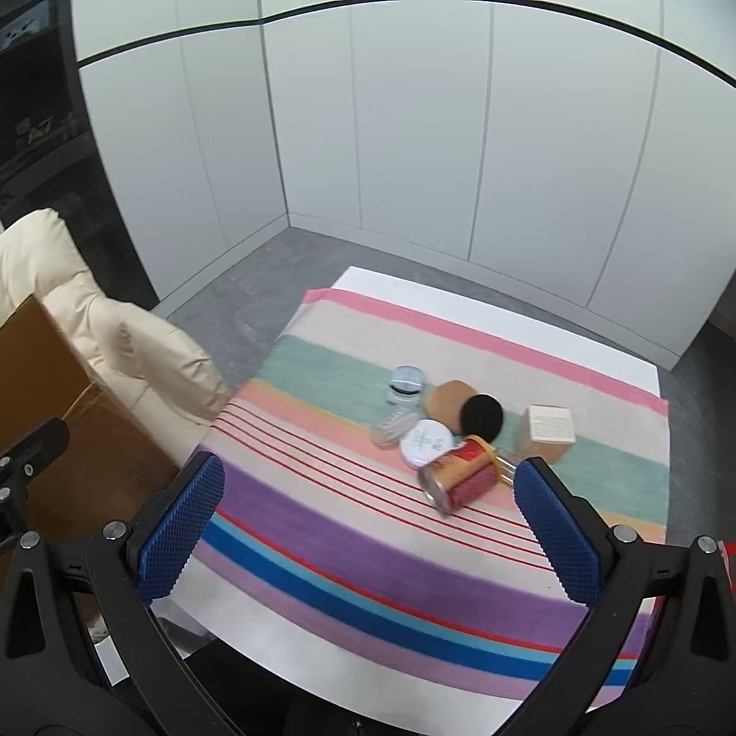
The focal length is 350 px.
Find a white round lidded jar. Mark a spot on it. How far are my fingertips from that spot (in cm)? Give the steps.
Where the fingertips would meet: pixel (369, 452), depth ≈ 12.9 cm
White round lidded jar: pixel (427, 443), depth ≈ 34.8 cm
Ahead = object depth - fingertip depth = 34.8 - 12.9 = 21.9 cm
Right of the fingertips ≈ 6.1 cm
Down from the fingertips ≈ 5.3 cm
Distance = √(ahead² + right² + down²) = √(21.9² + 6.1² + 5.3²) = 23.3 cm
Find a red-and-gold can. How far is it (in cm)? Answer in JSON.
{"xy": [458, 476], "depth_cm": 28.5}
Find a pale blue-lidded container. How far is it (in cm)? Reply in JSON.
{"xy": [407, 383], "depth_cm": 40.1}
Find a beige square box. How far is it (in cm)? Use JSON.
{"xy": [546, 433], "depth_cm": 30.8}
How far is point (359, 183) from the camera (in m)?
1.241
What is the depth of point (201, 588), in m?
0.260
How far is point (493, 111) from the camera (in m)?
0.784
